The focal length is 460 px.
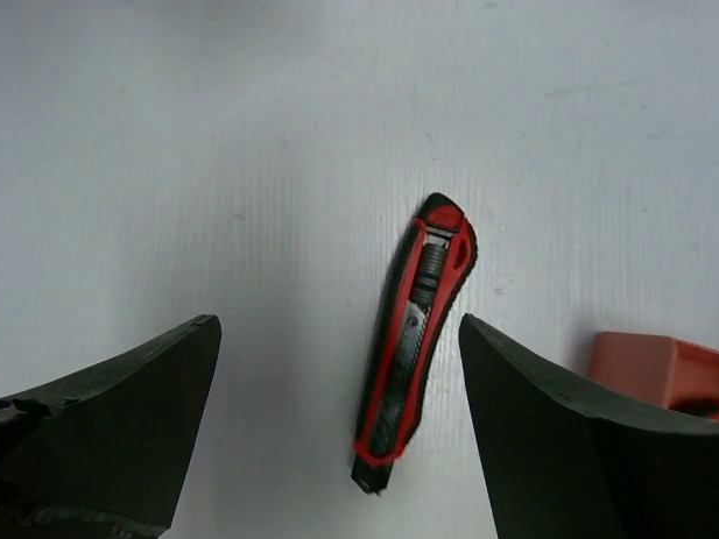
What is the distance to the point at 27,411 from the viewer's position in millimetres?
72

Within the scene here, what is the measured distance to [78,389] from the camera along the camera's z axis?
8.5 centimetres

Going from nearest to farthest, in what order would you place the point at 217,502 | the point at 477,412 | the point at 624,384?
the point at 477,412 < the point at 624,384 < the point at 217,502

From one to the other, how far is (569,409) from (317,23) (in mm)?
264

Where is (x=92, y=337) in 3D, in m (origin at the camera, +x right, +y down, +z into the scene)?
(-0.150, 0.038, 0.254)

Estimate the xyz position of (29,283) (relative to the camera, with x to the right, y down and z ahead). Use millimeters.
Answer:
(-187, 8, 255)

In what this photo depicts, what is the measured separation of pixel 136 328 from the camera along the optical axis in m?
0.255

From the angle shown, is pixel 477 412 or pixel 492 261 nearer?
pixel 477 412

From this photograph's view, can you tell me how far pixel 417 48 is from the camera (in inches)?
10.64

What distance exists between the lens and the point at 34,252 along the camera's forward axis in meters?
0.257

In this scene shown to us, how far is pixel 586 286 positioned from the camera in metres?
0.261

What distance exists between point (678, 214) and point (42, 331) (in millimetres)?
372

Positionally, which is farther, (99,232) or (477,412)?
(99,232)

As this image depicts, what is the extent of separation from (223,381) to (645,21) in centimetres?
32.6

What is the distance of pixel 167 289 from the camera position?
0.842ft

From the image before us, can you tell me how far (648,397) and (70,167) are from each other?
12.71 inches

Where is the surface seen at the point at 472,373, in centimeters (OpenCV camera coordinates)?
(3.4, 3.1, 13.7)

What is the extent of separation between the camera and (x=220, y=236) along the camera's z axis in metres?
0.260

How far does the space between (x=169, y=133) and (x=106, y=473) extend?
22.3cm

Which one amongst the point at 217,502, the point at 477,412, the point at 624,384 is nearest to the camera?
the point at 477,412

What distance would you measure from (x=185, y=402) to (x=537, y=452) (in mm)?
89

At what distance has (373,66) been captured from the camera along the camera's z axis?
0.882 feet
